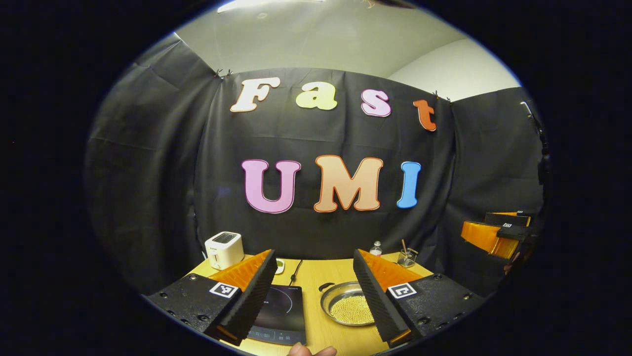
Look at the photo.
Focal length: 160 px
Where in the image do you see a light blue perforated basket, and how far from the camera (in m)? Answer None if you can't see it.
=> None
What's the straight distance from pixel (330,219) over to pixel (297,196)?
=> 0.21 metres
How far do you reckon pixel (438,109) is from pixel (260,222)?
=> 1.44 metres
